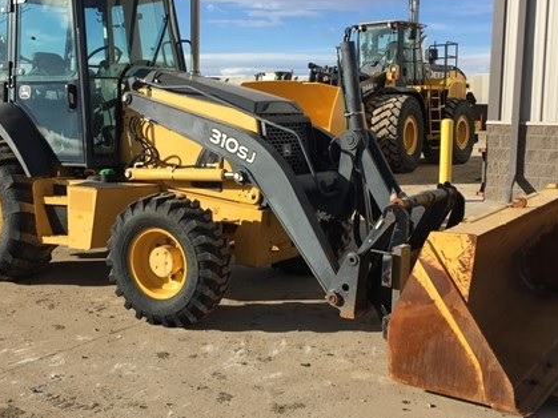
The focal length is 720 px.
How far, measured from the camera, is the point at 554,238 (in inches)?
211

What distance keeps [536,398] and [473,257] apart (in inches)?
31.0

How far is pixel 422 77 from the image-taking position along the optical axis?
1651 cm

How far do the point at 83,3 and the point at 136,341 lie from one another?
2.74m

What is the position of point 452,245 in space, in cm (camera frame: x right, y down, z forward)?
(90, 19, 384)

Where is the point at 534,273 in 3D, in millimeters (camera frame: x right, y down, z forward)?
(1816, 457, 5280)

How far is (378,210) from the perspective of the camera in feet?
16.9

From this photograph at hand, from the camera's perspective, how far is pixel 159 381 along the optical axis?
13.9 feet

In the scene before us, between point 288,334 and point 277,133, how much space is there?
1476mm

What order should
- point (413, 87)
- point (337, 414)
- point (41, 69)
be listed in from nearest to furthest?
point (337, 414), point (41, 69), point (413, 87)

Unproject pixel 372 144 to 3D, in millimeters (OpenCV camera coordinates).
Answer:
(667, -466, 5206)

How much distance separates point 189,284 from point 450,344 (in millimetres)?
1884

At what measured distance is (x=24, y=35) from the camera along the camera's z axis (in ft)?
19.8

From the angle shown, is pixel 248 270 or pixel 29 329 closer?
pixel 29 329

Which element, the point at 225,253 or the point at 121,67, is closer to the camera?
the point at 225,253

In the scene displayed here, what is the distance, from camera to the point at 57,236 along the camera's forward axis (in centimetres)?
591

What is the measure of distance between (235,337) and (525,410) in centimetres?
201

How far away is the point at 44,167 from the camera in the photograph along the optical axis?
5.99m

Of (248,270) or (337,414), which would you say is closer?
(337,414)

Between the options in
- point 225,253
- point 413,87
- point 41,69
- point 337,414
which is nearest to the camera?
point 337,414

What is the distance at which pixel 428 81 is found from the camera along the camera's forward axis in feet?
54.1

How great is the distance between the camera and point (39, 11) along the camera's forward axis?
589 centimetres

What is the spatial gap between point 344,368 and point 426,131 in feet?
38.6
